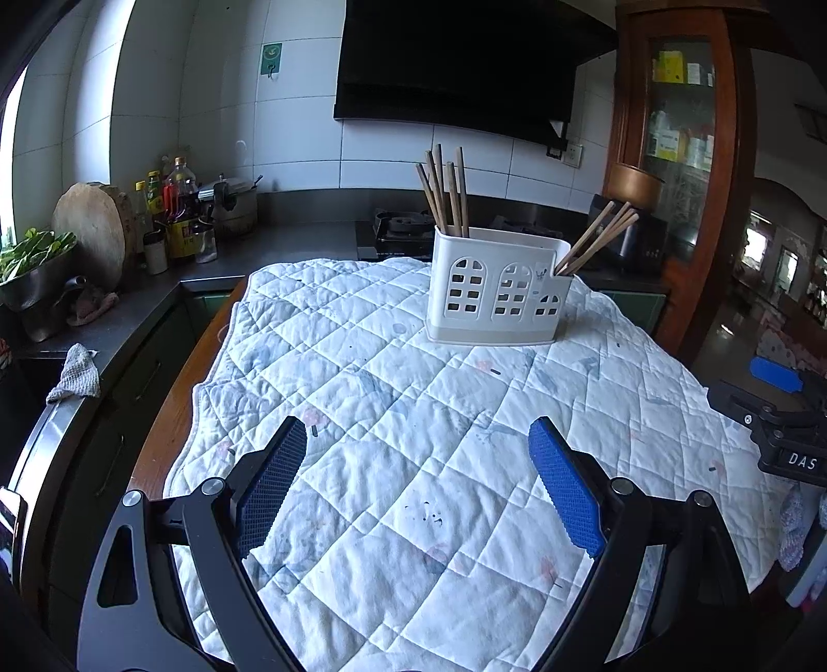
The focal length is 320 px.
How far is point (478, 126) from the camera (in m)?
0.959
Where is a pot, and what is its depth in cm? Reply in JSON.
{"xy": [633, 185], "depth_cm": 83.9}
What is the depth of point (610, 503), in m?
0.063
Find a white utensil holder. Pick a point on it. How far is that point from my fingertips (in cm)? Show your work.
Where the fingertips would meet: at (416, 417), depth ≈ 13.1 cm
White utensil holder: at (498, 290), depth ≈ 38.7 cm
Forward = object depth − fingertip depth = 38.7 − 13.1 = 25.6 cm
Right of the fingertips ≈ 10.1 cm
Down from the fingertips ≈ -9.0 cm
Distance = √(forward² + right² + down²) = √(25.6² + 10.1² + (-9.0)²) = 29.0 cm
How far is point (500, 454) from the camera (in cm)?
27.0
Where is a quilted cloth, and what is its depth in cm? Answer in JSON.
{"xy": [417, 544], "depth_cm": 19.4}
